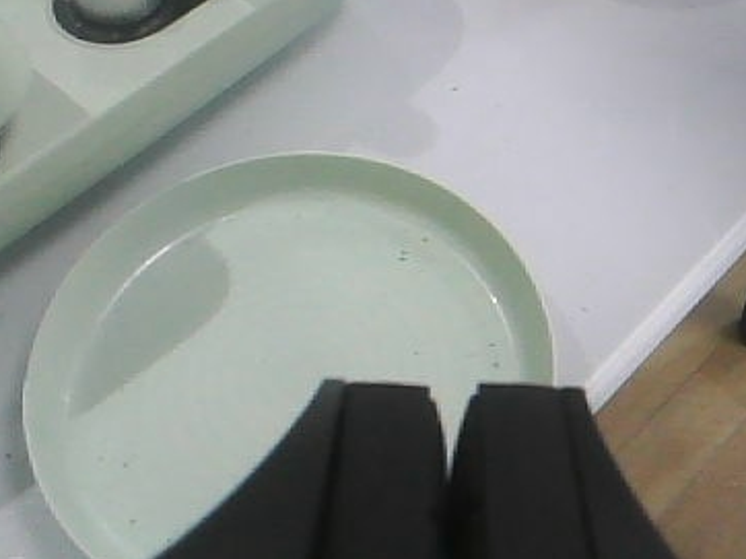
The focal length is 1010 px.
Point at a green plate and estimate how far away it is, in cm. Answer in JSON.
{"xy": [281, 273], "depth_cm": 39.9}
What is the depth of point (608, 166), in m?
0.444
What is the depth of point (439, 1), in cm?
50.1
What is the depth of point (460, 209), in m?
0.402
